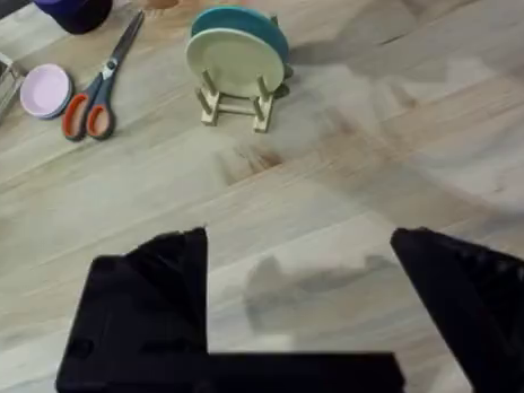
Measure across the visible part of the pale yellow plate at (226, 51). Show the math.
True size ~ 11.3 cm
Edge pixels: (191, 41), (279, 84)
Apparent size = sqrt((279 - 191)**2 + (84 - 41)**2) = 98 px
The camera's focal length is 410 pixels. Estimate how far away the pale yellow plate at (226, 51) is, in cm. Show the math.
Depth = focal length * true size / apparent size = 410 * 11.3 / 98 = 47.3 cm
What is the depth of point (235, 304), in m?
0.482
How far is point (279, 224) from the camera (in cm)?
48.7
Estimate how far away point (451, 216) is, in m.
0.441
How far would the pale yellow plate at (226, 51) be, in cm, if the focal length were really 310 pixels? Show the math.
Depth = focal length * true size / apparent size = 310 * 11.3 / 98 = 35.7 cm
